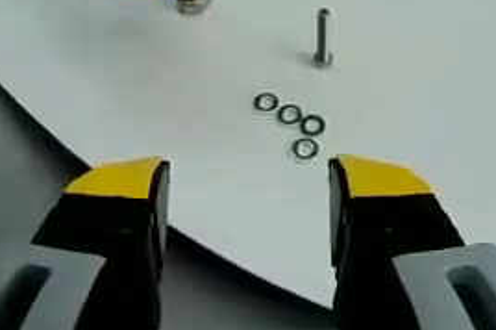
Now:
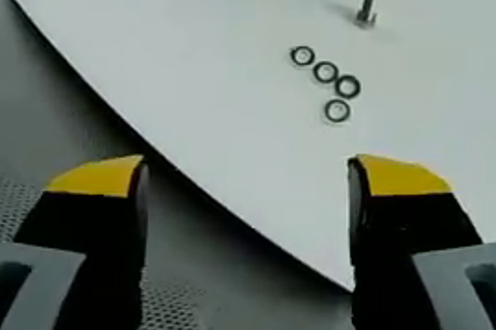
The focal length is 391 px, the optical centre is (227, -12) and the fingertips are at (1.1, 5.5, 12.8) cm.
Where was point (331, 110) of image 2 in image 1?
[300, 148]
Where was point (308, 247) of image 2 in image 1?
[295, 279]
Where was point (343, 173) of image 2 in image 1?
[322, 188]
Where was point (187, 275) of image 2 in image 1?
[183, 319]
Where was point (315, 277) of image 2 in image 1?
[305, 305]
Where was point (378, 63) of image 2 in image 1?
[340, 100]
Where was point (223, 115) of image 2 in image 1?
[197, 166]
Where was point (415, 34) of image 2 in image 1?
[372, 66]
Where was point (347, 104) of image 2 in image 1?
[314, 141]
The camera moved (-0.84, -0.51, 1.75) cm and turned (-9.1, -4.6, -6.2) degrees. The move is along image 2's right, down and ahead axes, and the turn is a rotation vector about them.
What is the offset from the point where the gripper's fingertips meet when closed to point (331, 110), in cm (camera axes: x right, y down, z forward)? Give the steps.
Match in image 1: (300, 148)
Lens distortion: too large to triangulate
Depth ≈ 25.6 cm
Right of the camera ≈ 7.2 cm
Down from the camera ≈ 8.5 cm
From the fingertips = (right, down, depth) - fingertips = (7.2, 8.5, 25.6) - (1.1, 5.5, 12.8) = (6.1, 3.0, 12.8) cm
Between the fingers? no
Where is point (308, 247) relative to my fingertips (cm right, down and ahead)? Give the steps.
Match in image 1: (295, 279)
Lens distortion: too large to triangulate
Depth ≈ 19.7 cm
Right of the camera ≈ 4.9 cm
Down from the camera ≈ 15.8 cm
From the fingertips = (right, down, depth) - fingertips = (4.9, 15.8, 19.7) - (1.1, 5.5, 12.8) = (3.8, 10.3, 6.9) cm
Between the fingers? no
